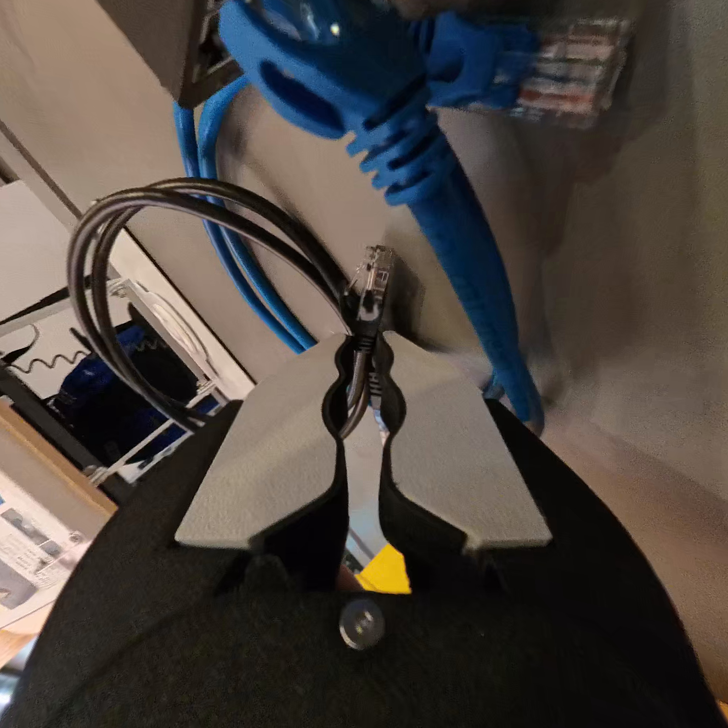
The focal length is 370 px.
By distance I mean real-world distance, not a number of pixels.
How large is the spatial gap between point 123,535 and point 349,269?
0.10 metres

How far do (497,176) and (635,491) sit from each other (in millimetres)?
95

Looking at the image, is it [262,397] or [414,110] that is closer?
[414,110]

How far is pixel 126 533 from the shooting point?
0.06 metres

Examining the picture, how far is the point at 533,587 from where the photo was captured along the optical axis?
0.183ft

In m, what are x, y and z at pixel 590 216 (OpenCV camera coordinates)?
(0.042, -0.028, 0.069)

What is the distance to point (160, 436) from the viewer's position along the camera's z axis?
1869mm

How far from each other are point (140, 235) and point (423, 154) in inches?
12.05

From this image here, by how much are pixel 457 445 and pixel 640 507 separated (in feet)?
0.24

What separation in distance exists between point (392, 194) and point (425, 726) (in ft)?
0.22

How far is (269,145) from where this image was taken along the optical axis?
11.8 cm

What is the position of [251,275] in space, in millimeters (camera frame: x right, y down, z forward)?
(-53, -41, 173)

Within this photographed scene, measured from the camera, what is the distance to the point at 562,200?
0.233 ft

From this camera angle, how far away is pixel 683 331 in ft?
0.23

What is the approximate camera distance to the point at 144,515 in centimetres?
6.7

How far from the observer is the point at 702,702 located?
0.04 meters

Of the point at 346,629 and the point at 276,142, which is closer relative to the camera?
the point at 346,629

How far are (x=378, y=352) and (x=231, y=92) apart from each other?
0.09 metres

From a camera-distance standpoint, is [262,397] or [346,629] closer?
[346,629]

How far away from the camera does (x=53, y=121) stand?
0.815 ft

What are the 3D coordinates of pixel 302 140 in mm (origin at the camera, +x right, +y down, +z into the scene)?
(-18, -64, 107)
